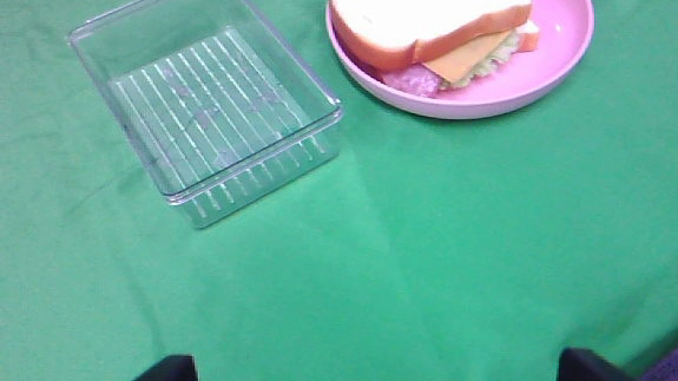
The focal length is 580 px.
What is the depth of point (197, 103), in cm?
46.4
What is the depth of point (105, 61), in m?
0.471
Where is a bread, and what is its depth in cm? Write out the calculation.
Pixel: (394, 24)
Edge pixels: (334, 26), (518, 26)
Span in pixels = 518 − 334 = 184 px
True span ≈ 14.0 cm
Depth = focal length × true span / span in pixels = 580 × 14.0 / 184 = 44.1 cm
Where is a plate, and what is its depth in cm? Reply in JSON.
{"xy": [561, 11], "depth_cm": 48.3}
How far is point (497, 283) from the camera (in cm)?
37.9
